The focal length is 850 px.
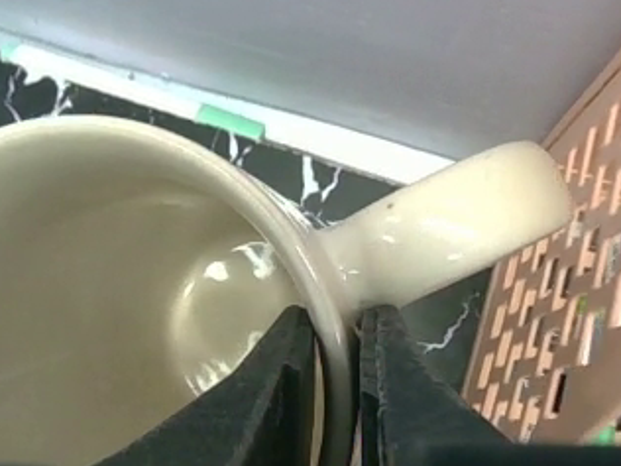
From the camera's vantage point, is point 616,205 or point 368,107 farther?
point 368,107

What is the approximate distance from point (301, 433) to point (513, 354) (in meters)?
0.214

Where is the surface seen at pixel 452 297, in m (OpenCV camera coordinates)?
(0.061, 0.028, 0.361)

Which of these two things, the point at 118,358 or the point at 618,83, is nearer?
the point at 118,358

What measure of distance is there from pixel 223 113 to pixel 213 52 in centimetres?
3.0

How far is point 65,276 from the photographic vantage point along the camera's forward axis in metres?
0.181

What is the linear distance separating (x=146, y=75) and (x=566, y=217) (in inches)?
10.45

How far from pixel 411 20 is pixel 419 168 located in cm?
9.8

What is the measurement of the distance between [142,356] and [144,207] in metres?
0.040

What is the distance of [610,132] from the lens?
0.249m

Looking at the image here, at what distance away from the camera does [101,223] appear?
0.177 m

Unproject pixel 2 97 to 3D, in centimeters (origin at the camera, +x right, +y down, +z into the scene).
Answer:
(-13.2, -5.9, 37.8)

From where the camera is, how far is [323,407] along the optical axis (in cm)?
12.0

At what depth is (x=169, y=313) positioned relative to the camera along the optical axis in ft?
0.662

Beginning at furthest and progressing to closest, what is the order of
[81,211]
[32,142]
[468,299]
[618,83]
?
1. [468,299]
2. [618,83]
3. [81,211]
4. [32,142]

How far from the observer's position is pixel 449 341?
0.356 metres

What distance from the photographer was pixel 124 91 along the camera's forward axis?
1.248 feet

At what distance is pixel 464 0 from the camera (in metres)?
0.272

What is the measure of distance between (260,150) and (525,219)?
23.6cm

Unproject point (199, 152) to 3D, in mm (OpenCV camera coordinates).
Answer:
(-17, -13, 138)

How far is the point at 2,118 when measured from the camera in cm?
37.6

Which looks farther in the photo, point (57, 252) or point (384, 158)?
point (384, 158)

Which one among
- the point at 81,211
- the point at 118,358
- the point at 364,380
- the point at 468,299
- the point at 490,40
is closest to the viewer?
the point at 364,380
